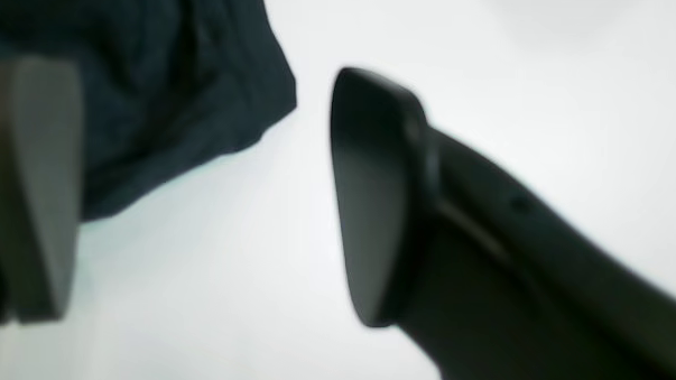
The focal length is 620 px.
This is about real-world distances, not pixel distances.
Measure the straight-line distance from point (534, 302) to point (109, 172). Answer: Straight line: 3.8 in.
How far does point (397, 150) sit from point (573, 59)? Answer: approx 6.9 in
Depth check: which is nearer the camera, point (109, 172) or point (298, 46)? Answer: That's point (109, 172).
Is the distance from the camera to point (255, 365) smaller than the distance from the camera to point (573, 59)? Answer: yes
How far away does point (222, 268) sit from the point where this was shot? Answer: 6.5 in from the camera.
